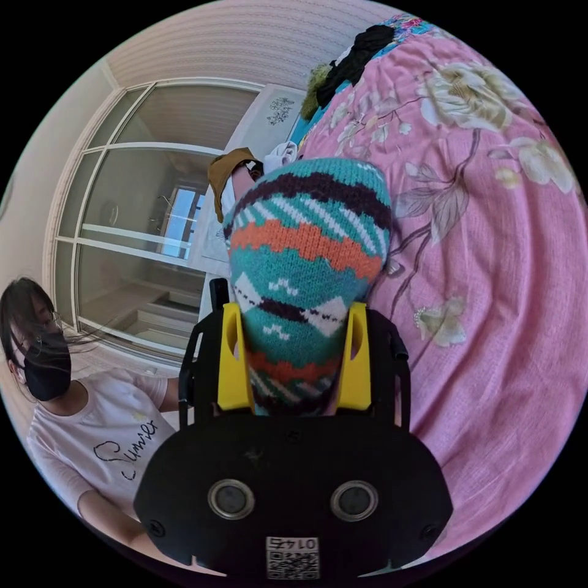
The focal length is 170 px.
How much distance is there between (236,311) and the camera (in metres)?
0.101

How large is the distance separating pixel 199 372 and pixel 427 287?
13.4 cm

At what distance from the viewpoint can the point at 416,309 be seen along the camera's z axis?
90 millimetres

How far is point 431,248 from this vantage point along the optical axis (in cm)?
8.6

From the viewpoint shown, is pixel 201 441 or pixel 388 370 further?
pixel 388 370

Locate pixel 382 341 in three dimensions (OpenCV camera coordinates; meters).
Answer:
(0.048, 0.022, 0.082)

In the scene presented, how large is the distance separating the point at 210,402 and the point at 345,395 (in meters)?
0.055

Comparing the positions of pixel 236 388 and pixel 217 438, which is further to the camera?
pixel 236 388

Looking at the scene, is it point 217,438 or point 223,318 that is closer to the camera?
point 217,438

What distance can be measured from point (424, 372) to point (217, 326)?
0.121 metres

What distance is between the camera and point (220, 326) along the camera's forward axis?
0.091 m

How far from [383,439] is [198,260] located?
1281 mm

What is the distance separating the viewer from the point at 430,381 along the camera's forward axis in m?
0.069

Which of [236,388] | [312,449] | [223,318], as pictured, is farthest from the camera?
[223,318]

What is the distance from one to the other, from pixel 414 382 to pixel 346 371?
0.164ft

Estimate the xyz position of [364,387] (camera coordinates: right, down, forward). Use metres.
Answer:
(0.031, 0.037, 0.063)

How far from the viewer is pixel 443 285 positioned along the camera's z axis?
77 millimetres

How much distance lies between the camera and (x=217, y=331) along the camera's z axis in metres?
0.089

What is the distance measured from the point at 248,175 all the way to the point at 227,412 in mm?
590

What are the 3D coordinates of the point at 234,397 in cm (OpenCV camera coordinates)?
(-2.3, 3.9, 6.1)

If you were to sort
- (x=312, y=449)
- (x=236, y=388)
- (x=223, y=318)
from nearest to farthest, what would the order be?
(x=312, y=449) < (x=236, y=388) < (x=223, y=318)

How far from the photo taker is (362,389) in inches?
2.46

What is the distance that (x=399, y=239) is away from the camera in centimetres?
11.2
